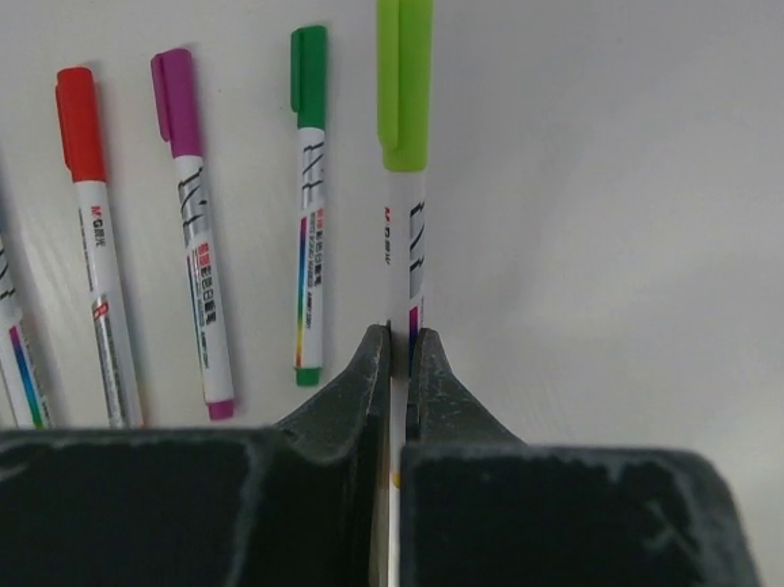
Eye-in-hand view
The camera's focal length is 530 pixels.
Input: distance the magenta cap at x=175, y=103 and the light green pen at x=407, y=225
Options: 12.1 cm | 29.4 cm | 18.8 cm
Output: 12.1 cm
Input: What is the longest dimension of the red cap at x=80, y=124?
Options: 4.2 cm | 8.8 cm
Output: 4.2 cm
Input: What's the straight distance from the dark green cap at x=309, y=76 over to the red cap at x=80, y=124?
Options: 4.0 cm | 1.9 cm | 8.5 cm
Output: 8.5 cm
